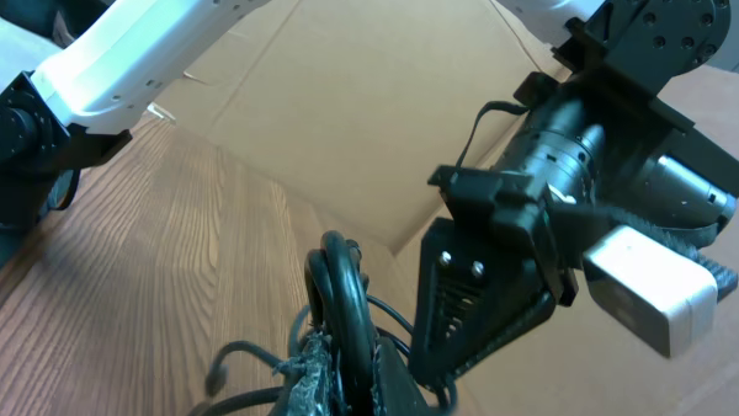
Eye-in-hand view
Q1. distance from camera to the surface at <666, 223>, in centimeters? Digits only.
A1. 23.8

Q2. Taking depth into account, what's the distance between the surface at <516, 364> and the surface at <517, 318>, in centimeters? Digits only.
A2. 61.4

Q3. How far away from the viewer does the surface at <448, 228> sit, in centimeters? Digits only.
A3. 22.5

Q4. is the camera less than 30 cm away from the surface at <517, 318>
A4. Yes

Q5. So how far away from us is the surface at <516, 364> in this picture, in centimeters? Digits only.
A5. 73.6

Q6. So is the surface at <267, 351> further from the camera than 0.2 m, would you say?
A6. Yes

